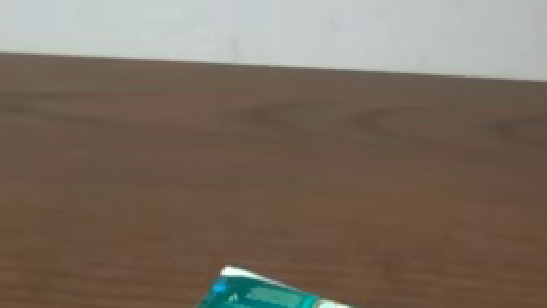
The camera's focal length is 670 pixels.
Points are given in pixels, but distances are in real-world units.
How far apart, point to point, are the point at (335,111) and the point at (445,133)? Around 0.091 m
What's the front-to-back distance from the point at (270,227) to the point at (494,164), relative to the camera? Around 0.071 m
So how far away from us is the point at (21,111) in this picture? Around 0.529 m
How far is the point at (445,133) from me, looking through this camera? Around 0.518 m
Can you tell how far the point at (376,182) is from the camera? Around 0.453 m
